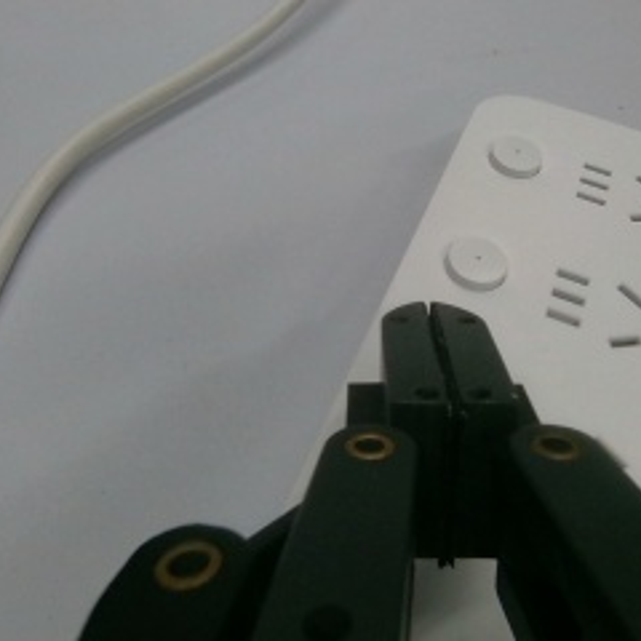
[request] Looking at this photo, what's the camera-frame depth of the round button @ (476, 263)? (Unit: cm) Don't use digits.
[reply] fourteen centimetres
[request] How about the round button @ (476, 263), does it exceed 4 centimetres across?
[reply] no
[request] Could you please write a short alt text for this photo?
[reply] A black robot gripper hovers over a white power strip on a pale surface, with a white cable nearby.
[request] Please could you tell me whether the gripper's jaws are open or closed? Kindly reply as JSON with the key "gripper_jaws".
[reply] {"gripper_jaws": "closed"}
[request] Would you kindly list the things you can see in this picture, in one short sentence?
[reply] I can see a black gripper, a white power strip with round buttons and socket slots, and a white cable on a pale surface.
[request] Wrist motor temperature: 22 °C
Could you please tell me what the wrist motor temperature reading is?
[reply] It is 22 °C.
